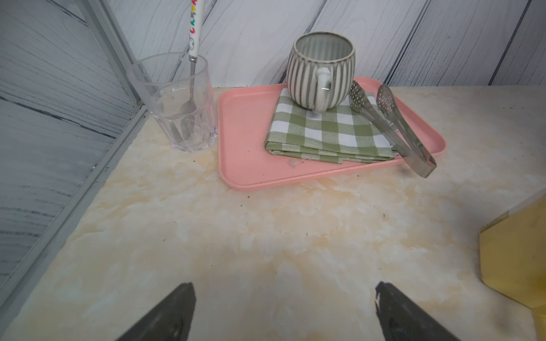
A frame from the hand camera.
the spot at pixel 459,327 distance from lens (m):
0.147
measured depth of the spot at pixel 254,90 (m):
0.355
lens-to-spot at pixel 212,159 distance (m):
0.249
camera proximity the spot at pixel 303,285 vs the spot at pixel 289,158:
spot at pixel 303,285
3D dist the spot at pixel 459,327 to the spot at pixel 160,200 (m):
0.293
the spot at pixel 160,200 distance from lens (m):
0.212
